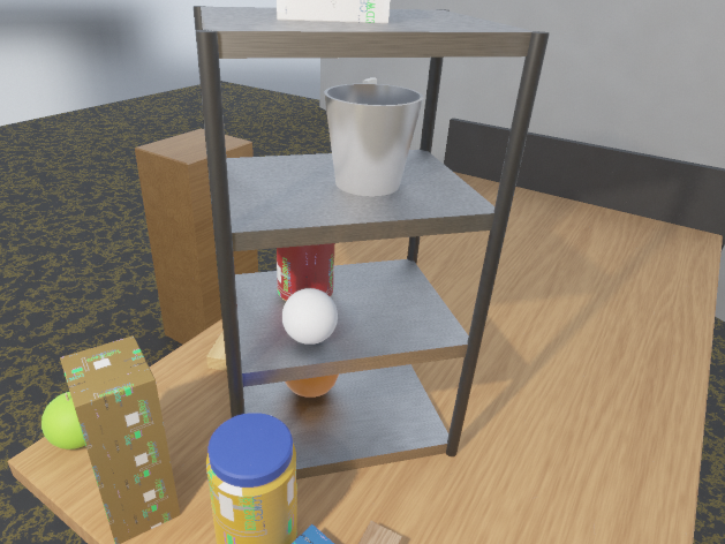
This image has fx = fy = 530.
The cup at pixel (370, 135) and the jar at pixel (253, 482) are thirty-one centimetres apart.
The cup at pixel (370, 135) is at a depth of forty-seven centimetres.
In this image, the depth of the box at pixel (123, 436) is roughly forty-six centimetres.
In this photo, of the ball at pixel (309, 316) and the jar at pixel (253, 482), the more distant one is the ball.
